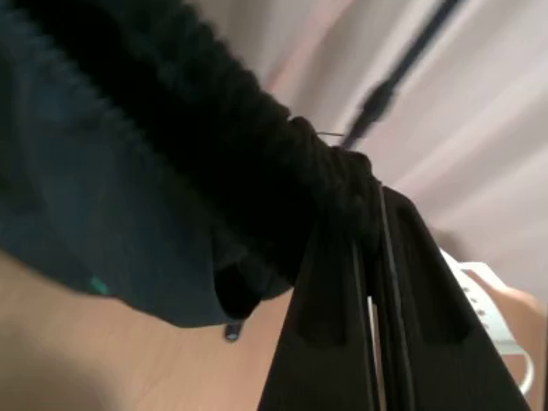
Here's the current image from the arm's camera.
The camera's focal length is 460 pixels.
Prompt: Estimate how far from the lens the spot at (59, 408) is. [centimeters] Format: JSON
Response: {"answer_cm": 107.8}

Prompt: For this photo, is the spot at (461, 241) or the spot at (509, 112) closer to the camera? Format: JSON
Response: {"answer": "spot at (509, 112)"}

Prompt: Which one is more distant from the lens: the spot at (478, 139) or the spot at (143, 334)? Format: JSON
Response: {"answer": "spot at (143, 334)"}

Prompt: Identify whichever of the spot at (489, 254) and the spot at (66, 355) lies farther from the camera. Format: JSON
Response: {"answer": "spot at (489, 254)"}

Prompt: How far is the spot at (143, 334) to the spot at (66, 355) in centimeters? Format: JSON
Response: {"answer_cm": 17.3}

